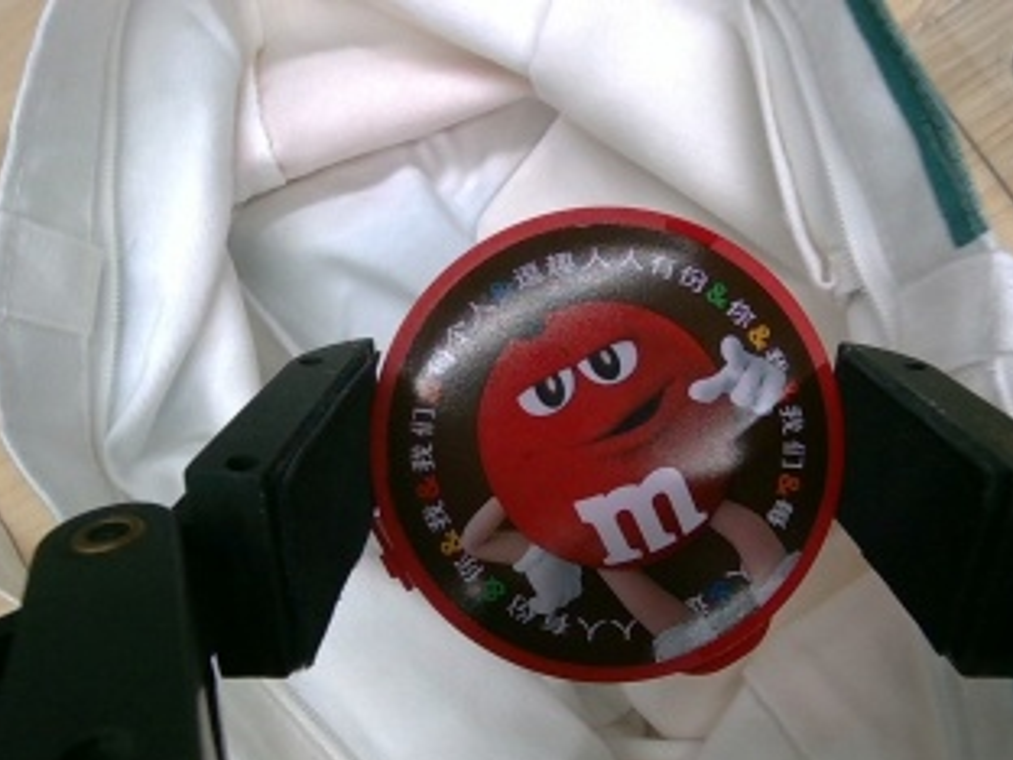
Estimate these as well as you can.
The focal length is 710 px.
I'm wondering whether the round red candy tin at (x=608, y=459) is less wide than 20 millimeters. no
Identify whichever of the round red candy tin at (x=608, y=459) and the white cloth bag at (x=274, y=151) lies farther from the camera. the white cloth bag
